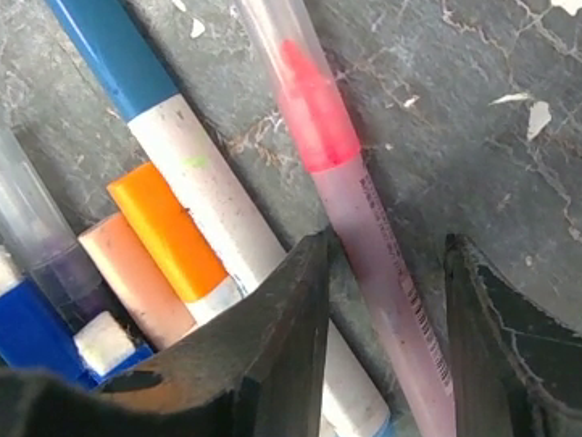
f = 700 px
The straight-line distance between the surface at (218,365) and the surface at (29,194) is 92 millimeters.
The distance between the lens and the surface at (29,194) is 159 millimeters.
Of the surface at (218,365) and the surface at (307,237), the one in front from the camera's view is the surface at (218,365).
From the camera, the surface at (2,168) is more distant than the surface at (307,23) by 23 millimeters.
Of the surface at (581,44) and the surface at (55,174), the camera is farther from the surface at (55,174).
